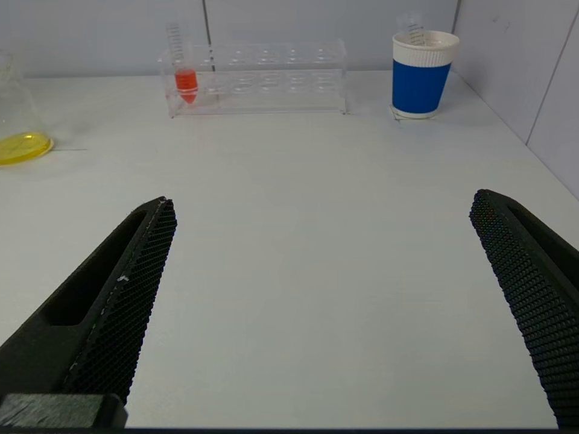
Prompt: Tell me the distance between the camera and point (437, 25). No need to be exact.
Response: Maybe 631 millimeters.

Prompt: Please compare point (363, 117) and point (286, 301) and say which is nearer to the camera.
Response: Point (286, 301) is closer to the camera.

Prompt: What distance is point (515, 343) from the camera at? No need to be exact.
Response: 243 millimeters or so.

Prompt: As seen in the photo, which lies farther from the camera: point (568, 358) or point (211, 86)?
Response: Point (211, 86), by depth.

Prompt: What is the distance between the camera and point (503, 308)? No need to be exact.
Response: I'd say 265 millimeters.

Prompt: dist point (515, 343) to point (211, 86)? No need to be exact.
Response: I'd say 481 millimeters.

